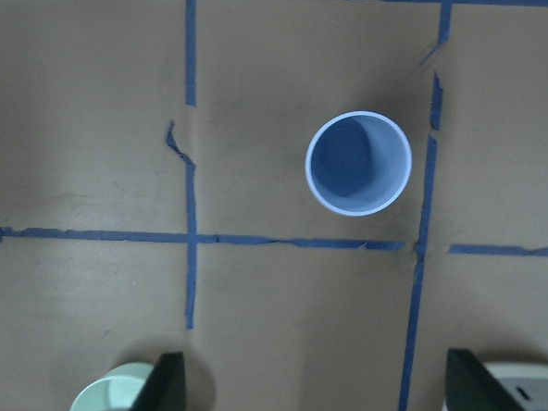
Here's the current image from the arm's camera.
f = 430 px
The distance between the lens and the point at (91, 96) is 42.1 cm.
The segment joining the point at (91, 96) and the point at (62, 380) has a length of 31.7 cm.
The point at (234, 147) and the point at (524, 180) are 28.9 cm apart.
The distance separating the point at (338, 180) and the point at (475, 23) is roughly 19.2 cm.
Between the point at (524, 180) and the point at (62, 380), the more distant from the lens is the point at (62, 380).
